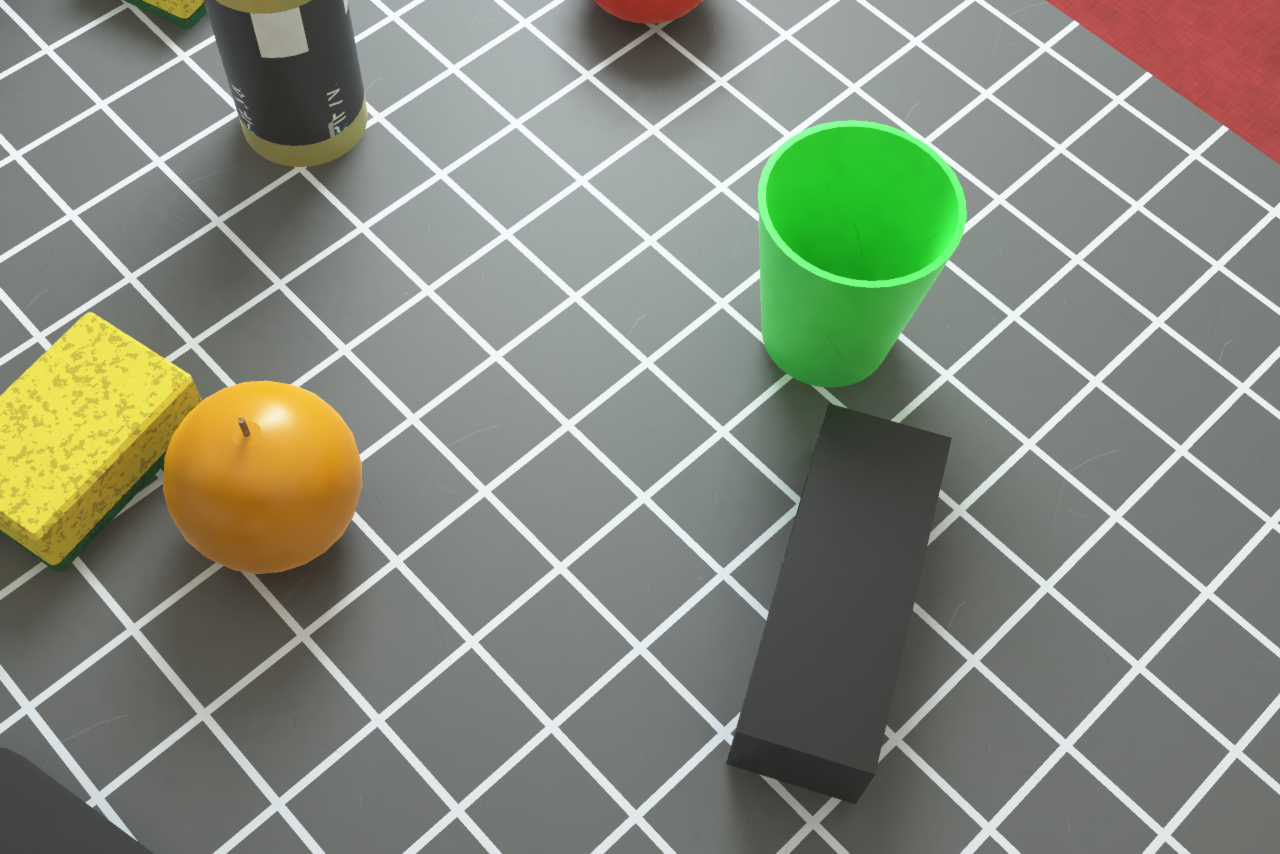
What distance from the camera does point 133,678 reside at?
549 millimetres

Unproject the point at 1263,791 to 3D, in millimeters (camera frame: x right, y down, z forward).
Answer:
(235, 138, 545)

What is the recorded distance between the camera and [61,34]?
2.312 feet

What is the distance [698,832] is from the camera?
529mm

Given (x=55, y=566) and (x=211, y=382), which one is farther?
(x=211, y=382)

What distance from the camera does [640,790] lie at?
1.758 feet

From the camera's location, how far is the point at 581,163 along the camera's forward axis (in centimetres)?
67.9

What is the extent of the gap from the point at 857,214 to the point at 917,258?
34 mm

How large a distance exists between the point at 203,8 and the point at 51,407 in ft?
0.803

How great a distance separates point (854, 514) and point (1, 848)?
1.080 ft

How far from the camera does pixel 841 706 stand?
513 mm

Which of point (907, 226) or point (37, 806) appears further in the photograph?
point (907, 226)

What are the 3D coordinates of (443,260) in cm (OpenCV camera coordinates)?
(-8.8, -7.5, 64.9)

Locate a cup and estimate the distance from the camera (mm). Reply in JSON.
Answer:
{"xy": [854, 231], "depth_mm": 621}

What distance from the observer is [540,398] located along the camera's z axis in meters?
0.616

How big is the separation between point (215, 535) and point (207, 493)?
0.054 ft

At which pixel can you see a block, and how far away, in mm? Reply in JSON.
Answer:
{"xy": [842, 606], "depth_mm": 532}

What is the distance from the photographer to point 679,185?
2.214ft
